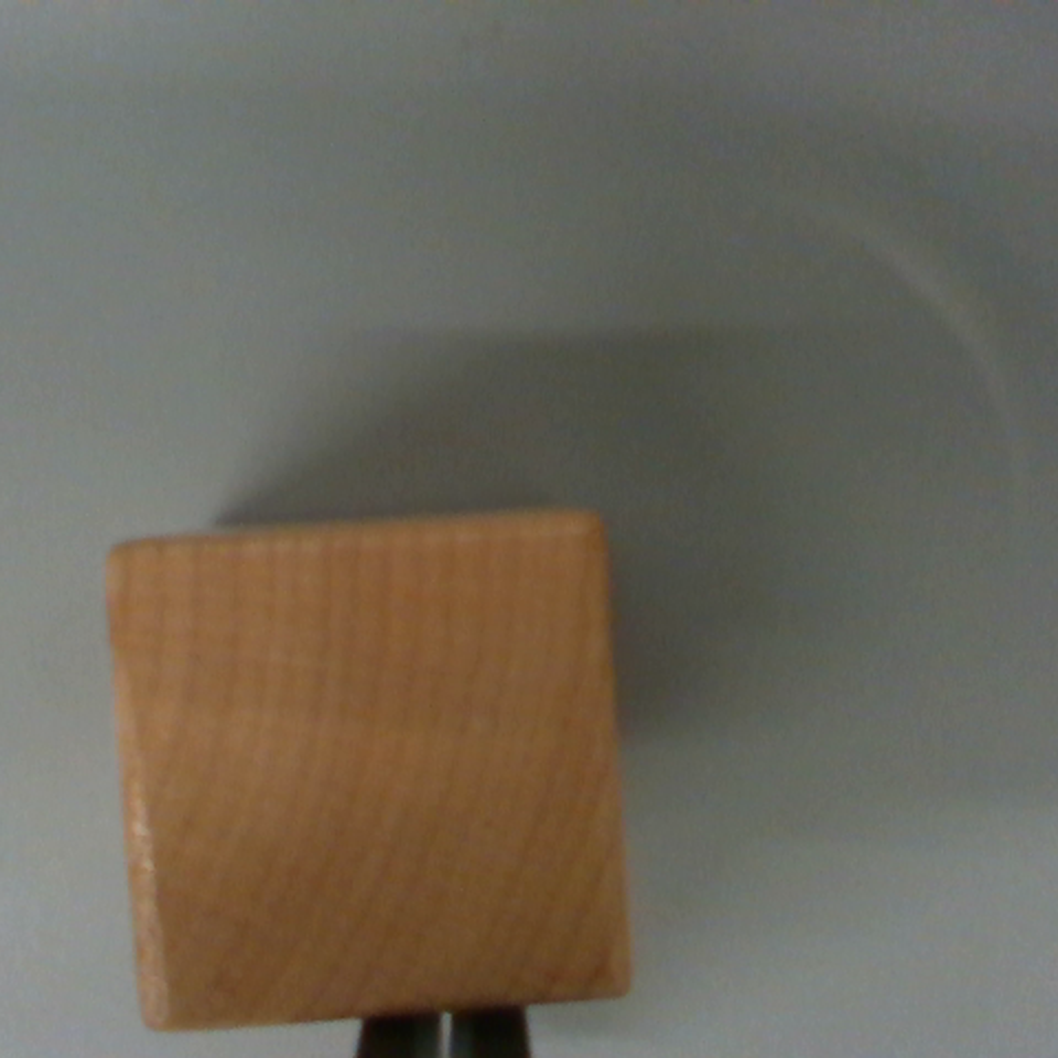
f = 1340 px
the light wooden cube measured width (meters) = 0.044
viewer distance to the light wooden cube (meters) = 0.118
